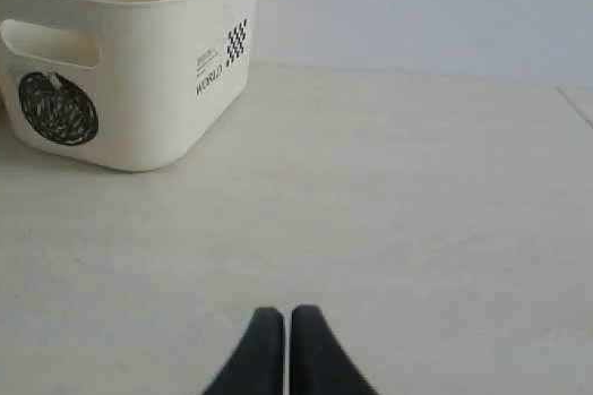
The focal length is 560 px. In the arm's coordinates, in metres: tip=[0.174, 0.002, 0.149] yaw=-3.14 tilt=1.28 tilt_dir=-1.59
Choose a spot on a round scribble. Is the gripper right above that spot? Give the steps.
Round scribble: at (59, 110)
Where the gripper would land: below the picture
Offset right in the picture ≈ -0.166 m
Offset up in the picture ≈ 0.305 m
Picture right, in the arm's axes = (cos(yaw), sin(yaw)) = (cos(-3.14), sin(-3.14)) = (-1.000, -0.002)
Picture up, in the arm's axes = (-sin(yaw), cos(yaw)) = (0.002, -1.000)
Move = offset right × picture right + offset up × picture up = -0.166 × (-1.000, -0.002) + 0.305 × (0.002, -1.000) = (0.167, -0.305) m
New position = tip + move = (0.174, 0.002) + (0.167, -0.305) = (0.341, -0.303) m
Length of the move = √(0.167² + (-0.305)²) = 0.348 m
Lined up (within 0.02 m)? 0.348 ≥ 0.02, so no
